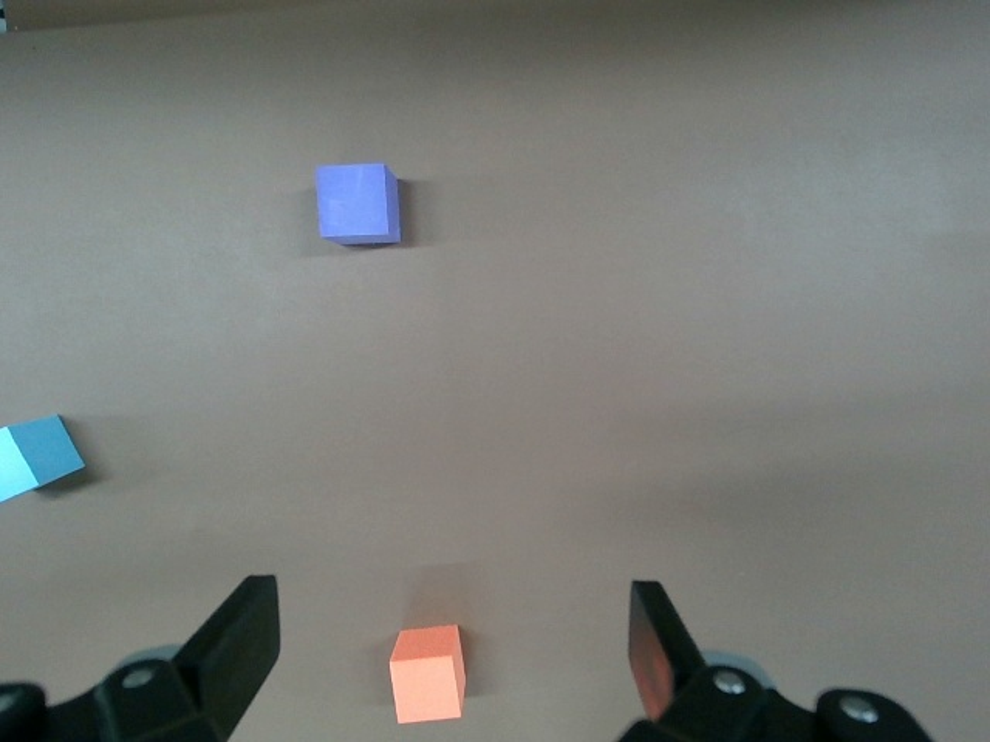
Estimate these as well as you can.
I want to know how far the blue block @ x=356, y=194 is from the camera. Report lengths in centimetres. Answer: About 50.9 cm.
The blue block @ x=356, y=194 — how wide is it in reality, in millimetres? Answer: About 71 mm.
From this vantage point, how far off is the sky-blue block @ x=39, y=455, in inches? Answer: About 21.8 in.
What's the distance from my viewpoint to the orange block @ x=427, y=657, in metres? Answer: About 0.564 m.
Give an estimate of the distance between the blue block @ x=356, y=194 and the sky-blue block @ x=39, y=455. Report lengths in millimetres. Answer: About 386 mm.
